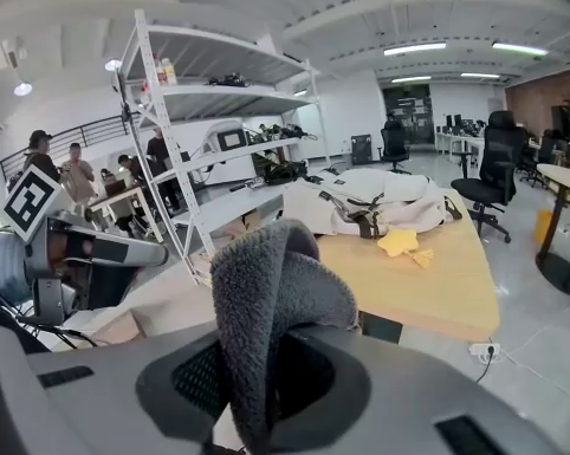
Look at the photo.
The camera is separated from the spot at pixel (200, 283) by 150 centimeters.
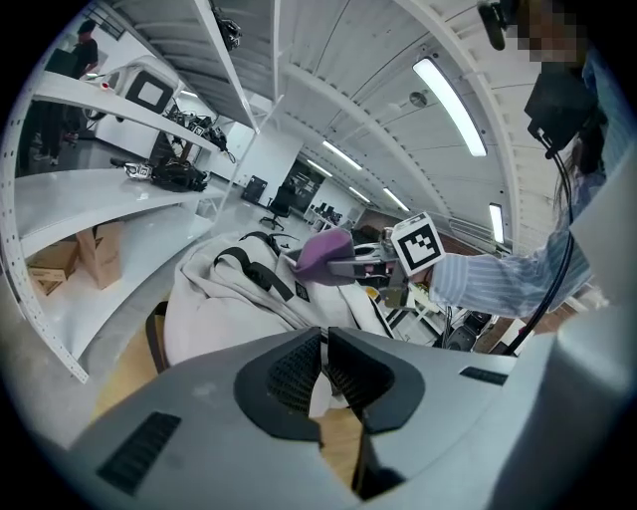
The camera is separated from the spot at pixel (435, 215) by 376 centimeters.
